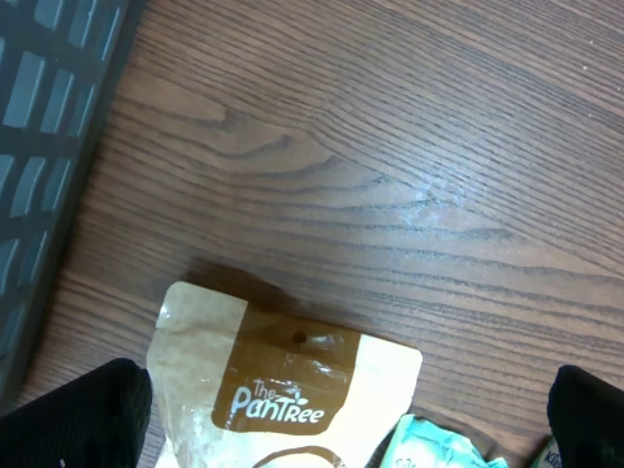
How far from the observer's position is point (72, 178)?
21.4 centimetres

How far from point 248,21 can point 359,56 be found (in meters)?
0.066

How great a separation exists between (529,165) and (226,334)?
203mm

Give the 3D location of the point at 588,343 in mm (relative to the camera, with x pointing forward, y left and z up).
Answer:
(258, -178, -71)

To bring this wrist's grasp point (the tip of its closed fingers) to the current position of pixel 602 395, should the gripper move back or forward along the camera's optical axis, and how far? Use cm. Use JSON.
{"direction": "back", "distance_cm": 2.1}

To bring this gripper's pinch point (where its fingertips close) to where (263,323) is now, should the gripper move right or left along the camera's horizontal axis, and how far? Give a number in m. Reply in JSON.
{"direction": "left", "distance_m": 0.033}

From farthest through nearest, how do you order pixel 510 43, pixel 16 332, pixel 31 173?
pixel 510 43 > pixel 16 332 > pixel 31 173

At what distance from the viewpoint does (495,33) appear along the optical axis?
0.240m

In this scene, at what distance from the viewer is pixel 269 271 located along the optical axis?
25.6 cm

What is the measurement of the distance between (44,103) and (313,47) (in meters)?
0.140

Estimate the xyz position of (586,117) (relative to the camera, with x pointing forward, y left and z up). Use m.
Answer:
(0.243, -0.167, 0.071)

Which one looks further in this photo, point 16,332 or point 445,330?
point 445,330

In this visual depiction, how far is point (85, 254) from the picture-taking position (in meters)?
0.257

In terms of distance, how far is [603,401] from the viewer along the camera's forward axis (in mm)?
73

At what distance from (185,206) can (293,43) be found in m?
0.113

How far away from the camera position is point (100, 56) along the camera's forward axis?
19.6 cm

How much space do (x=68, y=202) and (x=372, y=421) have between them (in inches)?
8.03

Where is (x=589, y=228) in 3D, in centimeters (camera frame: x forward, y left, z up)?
(25.0, -17.4, 0.4)

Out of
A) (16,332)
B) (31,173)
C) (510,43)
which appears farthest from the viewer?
(510,43)

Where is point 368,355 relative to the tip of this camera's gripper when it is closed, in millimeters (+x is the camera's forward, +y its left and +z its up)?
(151, -27, -38)

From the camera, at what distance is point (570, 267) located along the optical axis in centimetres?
25.3

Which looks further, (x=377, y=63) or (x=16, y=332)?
(x=377, y=63)

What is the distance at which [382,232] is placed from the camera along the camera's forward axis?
25.3 cm

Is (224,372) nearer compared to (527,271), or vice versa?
(224,372)

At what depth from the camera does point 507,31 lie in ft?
0.786

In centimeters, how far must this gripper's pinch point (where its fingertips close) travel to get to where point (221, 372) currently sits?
14.8

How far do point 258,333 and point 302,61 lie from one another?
15.6 centimetres
